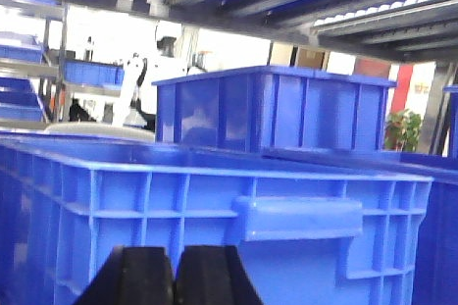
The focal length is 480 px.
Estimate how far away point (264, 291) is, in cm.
35.9
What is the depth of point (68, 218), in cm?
31.5
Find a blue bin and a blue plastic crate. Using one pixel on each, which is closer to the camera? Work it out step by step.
Blue bin: pixel (324, 236), depth ≈ 35.2 cm
Blue plastic crate: pixel (249, 109), depth ≈ 90.9 cm
Comparison: 35.2 < 90.9
Closer to the camera: blue bin
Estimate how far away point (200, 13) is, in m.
1.134
